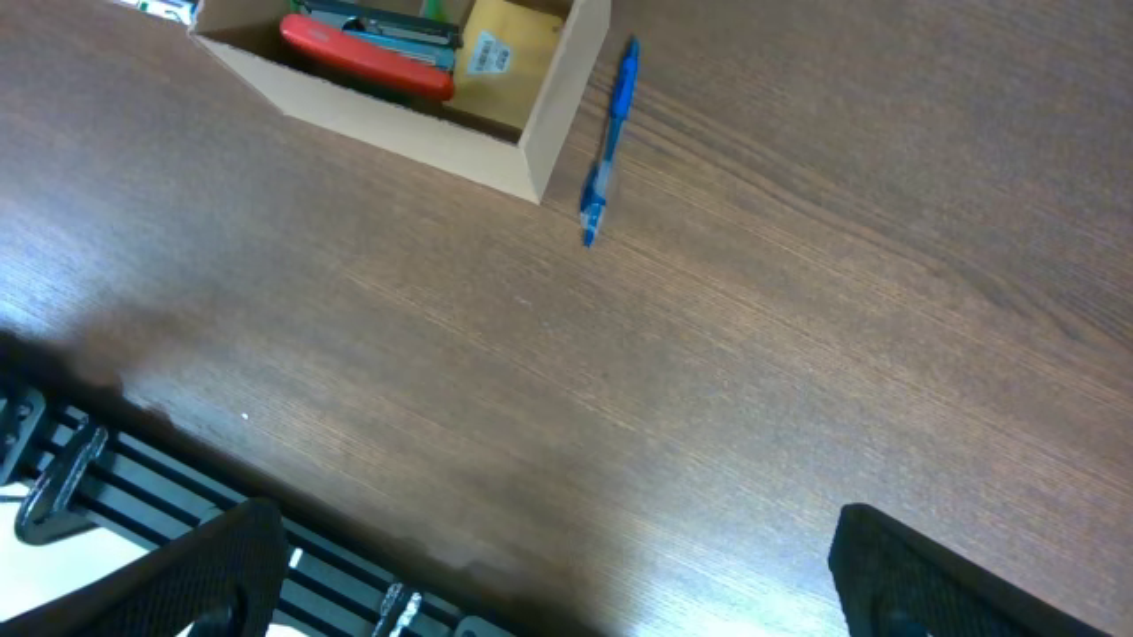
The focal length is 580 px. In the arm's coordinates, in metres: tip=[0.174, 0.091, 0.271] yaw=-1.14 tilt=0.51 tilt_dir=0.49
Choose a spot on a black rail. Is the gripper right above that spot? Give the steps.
Black rail: pixel (108, 478)
Spot straight below the gripper: (576, 404)
Error right in the picture ≈ -0.302 m
Error up in the picture ≈ -0.051 m
Picture right, in the arm's axes = (cos(yaw), sin(yaw)) = (cos(-1.14), sin(-1.14)) = (0.418, -0.909)
Picture up, in the arm's axes = (-sin(yaw), cos(yaw)) = (0.909, 0.418)
Move = error right × picture right + error up × picture up = -0.302 × (0.418, -0.909) + (-0.051) × (0.909, 0.418) = (-0.173, 0.253) m
Goal = tip + move = (0.174, 0.091) + (-0.173, 0.253) = (0.001, 0.344) m
Length of the move = √((-0.173)² + 0.253²) = 0.306 m
Lined up (within 0.02 m)? 0.306 ≥ 0.02, so no
